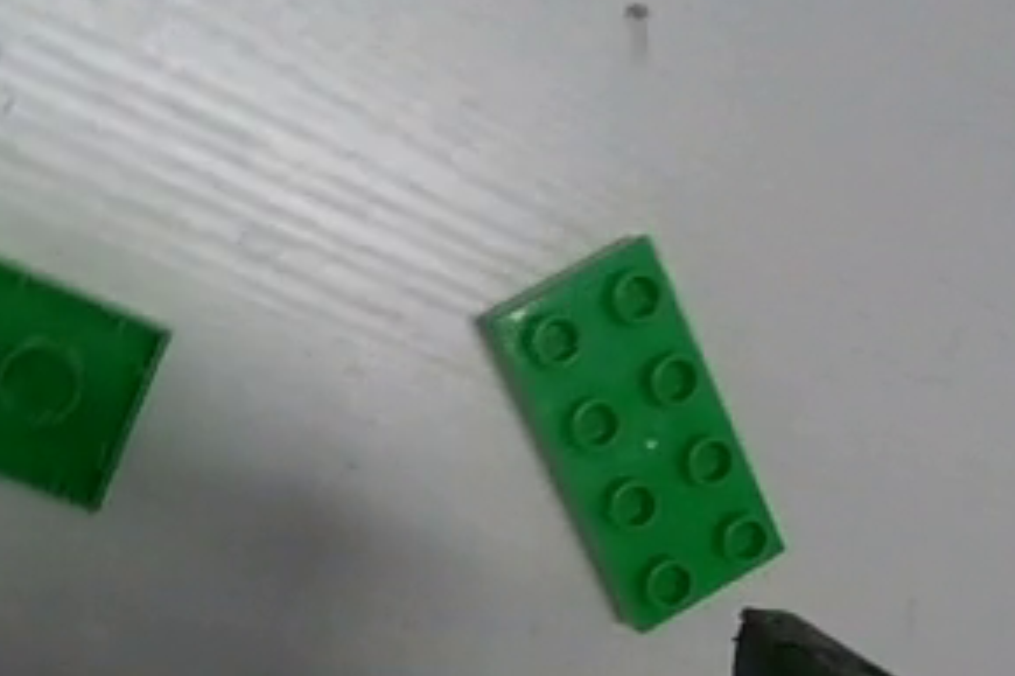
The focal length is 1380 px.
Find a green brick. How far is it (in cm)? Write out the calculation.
Position in the image: (600, 355)
Endpoints: (561, 273), (710, 590)
Size in the image = √((710 - 561)² + (590 - 273)²) = 350 px
True size ≈ 6.4 cm
Distance from the camera = focal length · true size / size in the image = 1380 · 6.4 / 350 = 25.2 cm
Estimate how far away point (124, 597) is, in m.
0.23
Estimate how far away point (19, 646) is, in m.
0.23
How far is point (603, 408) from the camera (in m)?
0.24
